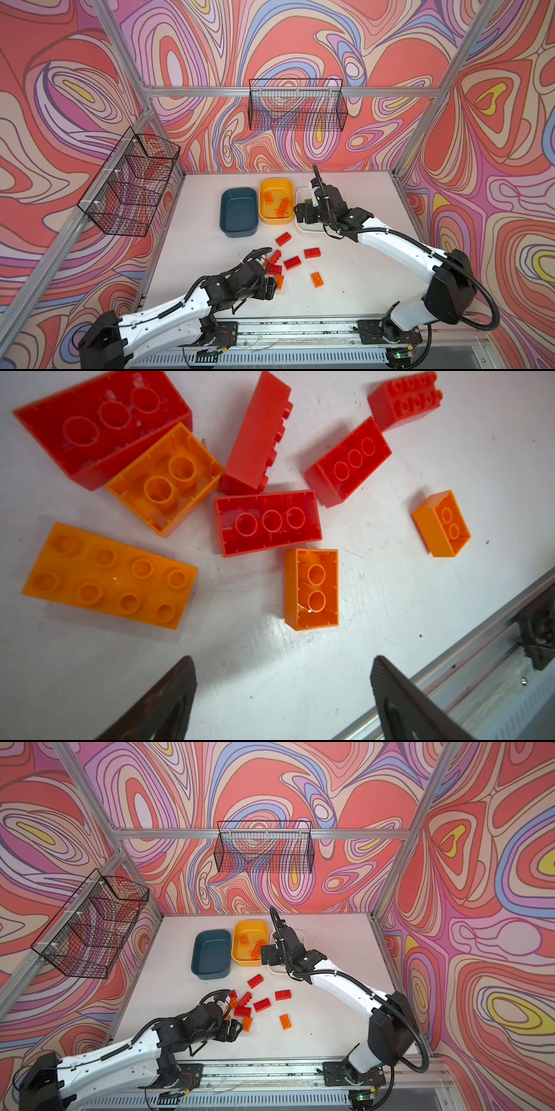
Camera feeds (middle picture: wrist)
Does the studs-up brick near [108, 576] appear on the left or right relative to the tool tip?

left

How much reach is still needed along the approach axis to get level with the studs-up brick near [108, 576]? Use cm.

~2.4 cm

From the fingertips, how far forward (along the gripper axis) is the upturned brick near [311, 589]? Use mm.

~55 mm

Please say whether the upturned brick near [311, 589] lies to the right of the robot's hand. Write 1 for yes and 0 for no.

1

